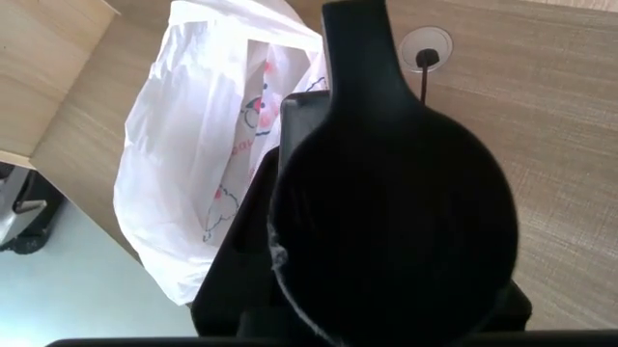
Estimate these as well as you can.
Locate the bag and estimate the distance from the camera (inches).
[194, 164], 16.2 in
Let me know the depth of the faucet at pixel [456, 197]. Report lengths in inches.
not in the image
